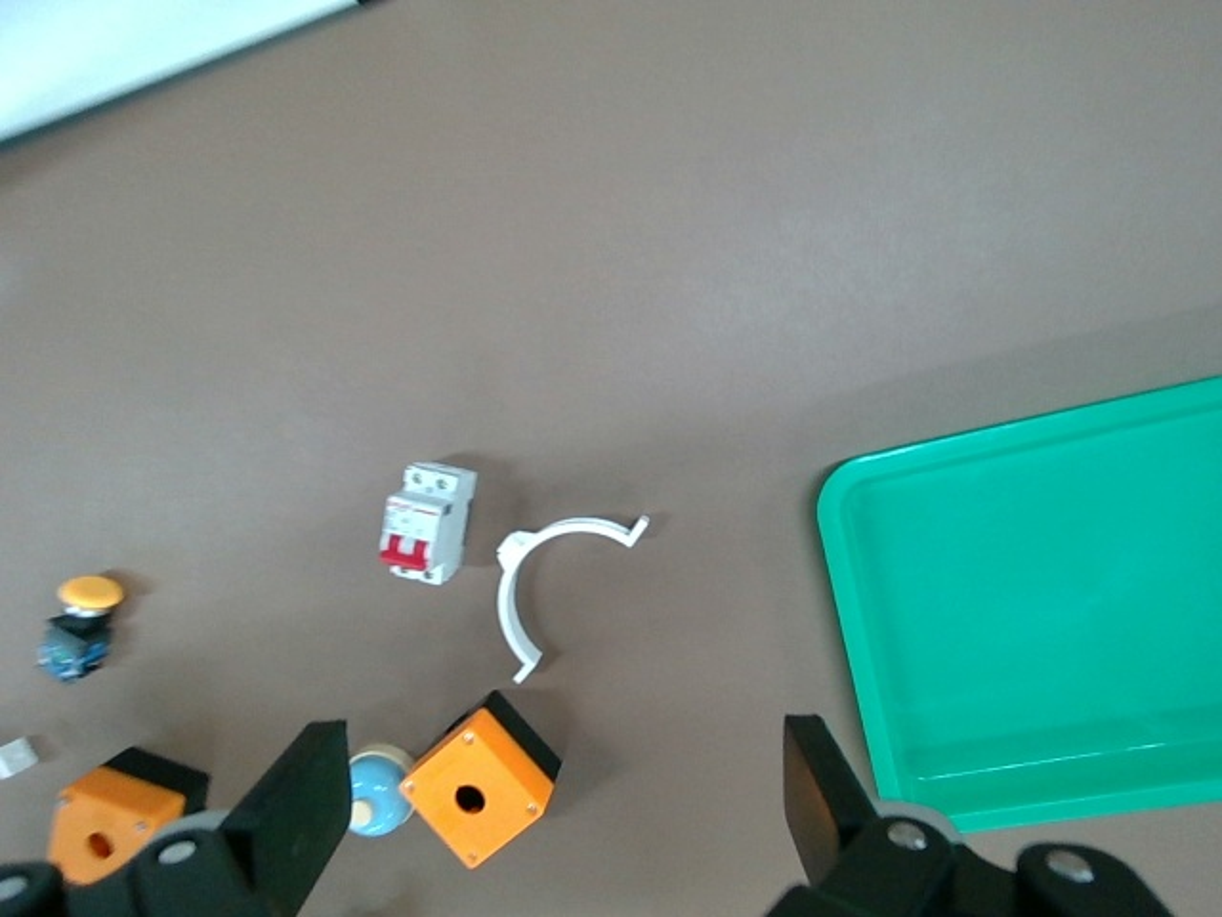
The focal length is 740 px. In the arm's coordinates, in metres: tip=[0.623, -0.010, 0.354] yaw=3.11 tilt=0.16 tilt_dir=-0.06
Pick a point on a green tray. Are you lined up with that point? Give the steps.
Green tray: at (1024, 568)
Where the gripper would land: (678, 490)
Error right in the image ≈ 0.230 m
Error up in the image ≈ -0.050 m
Image right, in the arm's axes = (cos(yaw), sin(yaw)) = (cos(3.11), sin(3.11)) = (-1.000, 0.032)
Image up, in the arm's axes = (-sin(yaw), cos(yaw)) = (-0.032, -1.000)
Move = error right * image right + error up * image up = 0.230 * (-1.000, 0.032) + (-0.050) * (-0.032, -1.000) = (-0.228, 0.057) m
New position = tip + move = (0.623, -0.010) + (-0.228, 0.057) = (0.395, 0.047) m
Distance to move = sqrt((-0.228)^2 + 0.057^2) = 0.235 m
Lined up (within 0.02 m)? 0.235 >= 0.02, so no
